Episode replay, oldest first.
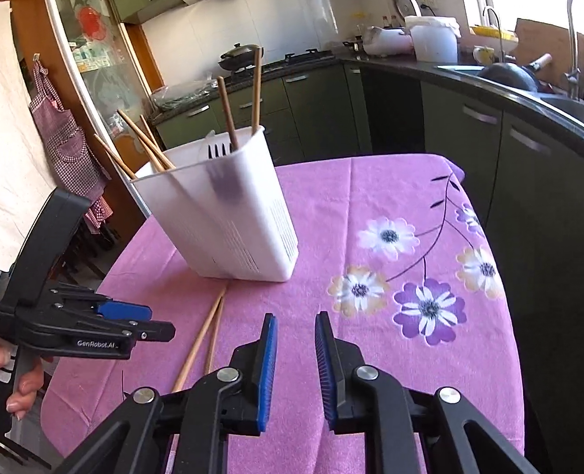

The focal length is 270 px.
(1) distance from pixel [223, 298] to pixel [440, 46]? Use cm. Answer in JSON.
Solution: {"estimate_cm": 123.7}
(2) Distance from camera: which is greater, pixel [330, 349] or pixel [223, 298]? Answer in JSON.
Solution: {"estimate": "pixel [223, 298]"}
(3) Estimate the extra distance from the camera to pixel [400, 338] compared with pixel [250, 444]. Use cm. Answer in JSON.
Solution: {"estimate_cm": 4.1}
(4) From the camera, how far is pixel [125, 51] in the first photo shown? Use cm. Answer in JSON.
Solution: {"estimate_cm": 126.3}
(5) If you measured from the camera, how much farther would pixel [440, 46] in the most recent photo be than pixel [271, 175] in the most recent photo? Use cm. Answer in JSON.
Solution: {"estimate_cm": 56.0}
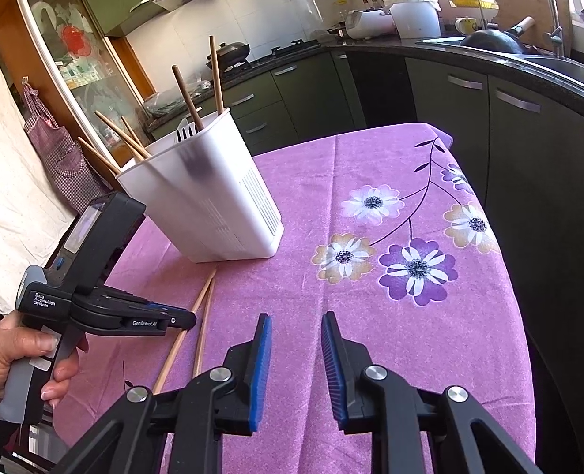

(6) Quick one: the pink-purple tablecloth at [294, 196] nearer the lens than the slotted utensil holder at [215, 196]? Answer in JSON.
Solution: {"estimate": false}
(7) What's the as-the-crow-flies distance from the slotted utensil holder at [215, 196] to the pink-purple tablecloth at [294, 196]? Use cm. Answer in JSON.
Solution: {"estimate_cm": 15.2}
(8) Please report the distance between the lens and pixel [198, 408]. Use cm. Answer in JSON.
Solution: {"estimate_cm": 5.9}
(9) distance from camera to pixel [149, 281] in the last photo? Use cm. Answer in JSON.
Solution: {"estimate_cm": 36.4}
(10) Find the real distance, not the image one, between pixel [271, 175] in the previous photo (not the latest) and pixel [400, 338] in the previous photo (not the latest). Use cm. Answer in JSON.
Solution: {"estimate_cm": 18.6}
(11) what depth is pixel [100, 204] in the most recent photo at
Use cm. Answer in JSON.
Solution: {"estimate_cm": 17.7}
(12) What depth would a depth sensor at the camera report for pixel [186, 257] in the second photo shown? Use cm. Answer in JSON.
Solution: {"estimate_cm": 34.1}
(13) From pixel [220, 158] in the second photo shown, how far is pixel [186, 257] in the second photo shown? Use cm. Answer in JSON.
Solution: {"estimate_cm": 17.1}
